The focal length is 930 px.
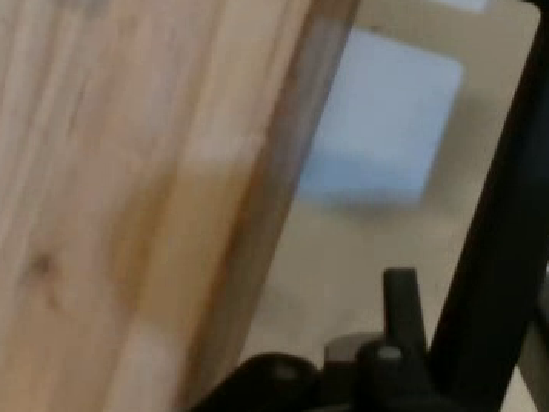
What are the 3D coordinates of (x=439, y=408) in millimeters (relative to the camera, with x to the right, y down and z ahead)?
(20, 25, 114)

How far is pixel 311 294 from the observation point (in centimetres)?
25.6

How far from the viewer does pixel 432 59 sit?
0.255 m

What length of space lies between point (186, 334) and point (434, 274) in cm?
12.9

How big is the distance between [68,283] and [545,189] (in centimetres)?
7.8

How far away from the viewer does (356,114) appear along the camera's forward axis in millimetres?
257

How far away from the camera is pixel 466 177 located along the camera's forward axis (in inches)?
9.94

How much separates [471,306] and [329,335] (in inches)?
4.00

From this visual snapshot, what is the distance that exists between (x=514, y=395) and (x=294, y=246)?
71 millimetres

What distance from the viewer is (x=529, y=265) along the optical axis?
15.6 centimetres

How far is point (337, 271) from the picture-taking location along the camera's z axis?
25.6 centimetres

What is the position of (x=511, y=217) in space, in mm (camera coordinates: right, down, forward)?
(39, 2, 155)

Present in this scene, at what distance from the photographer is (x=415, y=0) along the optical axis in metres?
0.255

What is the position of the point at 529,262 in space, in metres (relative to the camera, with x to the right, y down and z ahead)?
(0.043, 0.009, 0.156)

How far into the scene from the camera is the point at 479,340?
6.19 inches

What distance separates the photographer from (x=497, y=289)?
156mm

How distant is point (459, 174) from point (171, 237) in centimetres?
13.6
